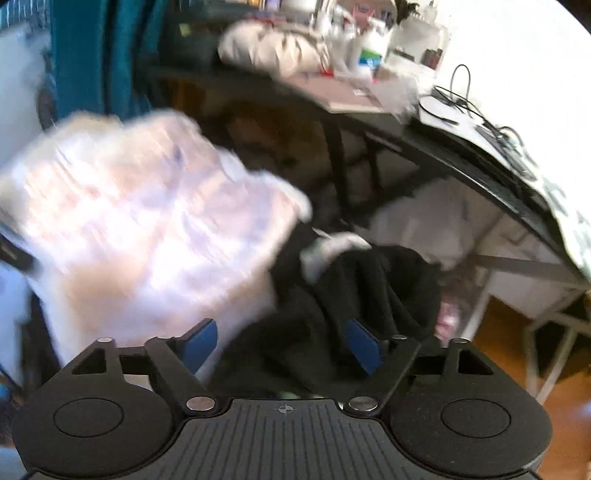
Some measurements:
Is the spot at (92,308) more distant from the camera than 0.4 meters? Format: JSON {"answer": false}
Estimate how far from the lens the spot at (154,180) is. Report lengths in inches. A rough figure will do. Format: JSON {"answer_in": 16}
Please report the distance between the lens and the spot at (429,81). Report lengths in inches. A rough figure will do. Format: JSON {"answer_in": 21}
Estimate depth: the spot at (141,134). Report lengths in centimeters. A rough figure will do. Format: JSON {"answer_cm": 47}
